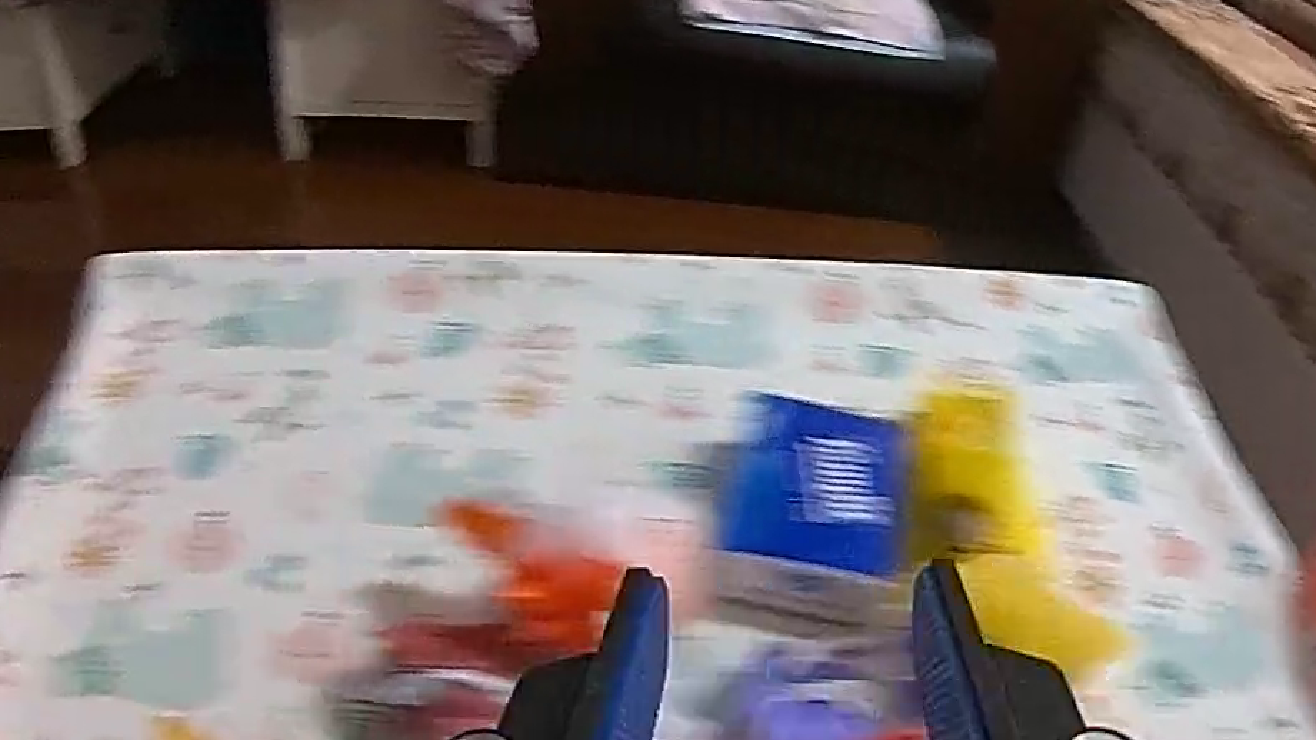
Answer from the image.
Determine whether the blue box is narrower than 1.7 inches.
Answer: No
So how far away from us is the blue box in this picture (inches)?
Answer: 10.7
